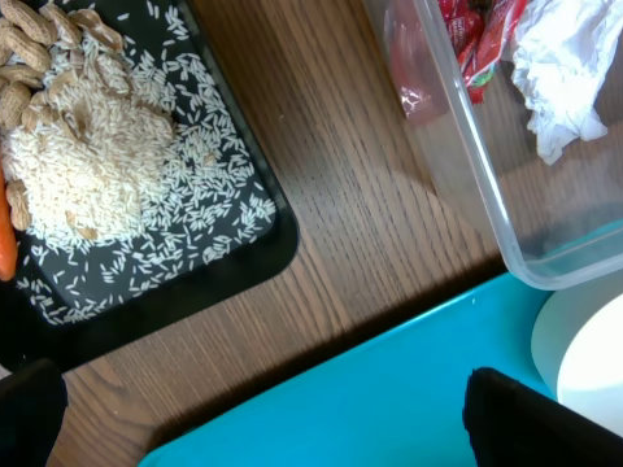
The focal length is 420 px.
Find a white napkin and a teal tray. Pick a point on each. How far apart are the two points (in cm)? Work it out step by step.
White napkin: at (569, 30), depth ≈ 20.3 cm
Teal tray: at (366, 413), depth ≈ 30.5 cm
Offset in the image plane ≈ 24.1 cm
Depth offset = 30.5 − 20.3 = 10.2 cm
Straight-line distance = √(offset in the image plane² + depth offset²) = √(24.1² + 10.2²) = 26.2 cm
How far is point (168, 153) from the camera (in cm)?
23.7
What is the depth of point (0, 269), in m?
0.244
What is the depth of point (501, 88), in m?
0.237
